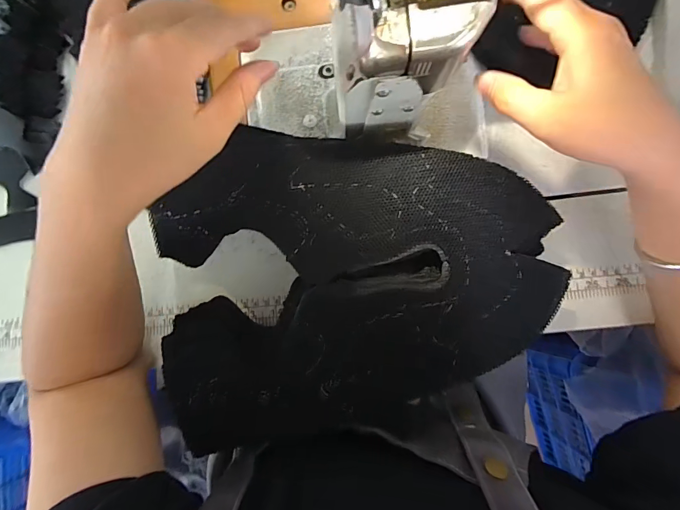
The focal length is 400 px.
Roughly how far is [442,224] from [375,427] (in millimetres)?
152

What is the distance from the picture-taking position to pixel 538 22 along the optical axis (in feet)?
0.732

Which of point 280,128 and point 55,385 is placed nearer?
point 55,385

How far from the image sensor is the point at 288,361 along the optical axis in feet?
0.945

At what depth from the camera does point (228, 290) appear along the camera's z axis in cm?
37.4

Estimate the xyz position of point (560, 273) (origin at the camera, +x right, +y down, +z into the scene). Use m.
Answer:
(0.162, 0.014, 0.299)

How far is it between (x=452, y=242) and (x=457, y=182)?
0.043 meters

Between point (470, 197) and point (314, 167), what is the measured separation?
0.369 ft

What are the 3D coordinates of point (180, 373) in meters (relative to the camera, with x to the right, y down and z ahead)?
(-0.115, 0.086, 0.290)

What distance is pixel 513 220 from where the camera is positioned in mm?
289

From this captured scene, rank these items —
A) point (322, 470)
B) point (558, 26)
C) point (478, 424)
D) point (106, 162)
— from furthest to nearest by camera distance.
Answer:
point (478, 424)
point (322, 470)
point (558, 26)
point (106, 162)

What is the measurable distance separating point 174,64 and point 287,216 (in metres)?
0.132

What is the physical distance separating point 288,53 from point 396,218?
0.197 meters

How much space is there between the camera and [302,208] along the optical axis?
28.8 cm

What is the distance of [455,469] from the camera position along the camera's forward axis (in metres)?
0.268

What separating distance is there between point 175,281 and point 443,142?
274 millimetres

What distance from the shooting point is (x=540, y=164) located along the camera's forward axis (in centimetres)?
36.3

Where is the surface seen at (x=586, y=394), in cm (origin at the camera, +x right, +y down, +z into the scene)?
(42.0, 23.8, 69.5)

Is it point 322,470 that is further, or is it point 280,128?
point 280,128

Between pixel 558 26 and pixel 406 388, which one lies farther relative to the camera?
pixel 406 388

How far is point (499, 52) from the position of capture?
0.353 m

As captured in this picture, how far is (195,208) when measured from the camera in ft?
0.972

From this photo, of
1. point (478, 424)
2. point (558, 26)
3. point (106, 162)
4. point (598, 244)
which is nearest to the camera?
point (106, 162)
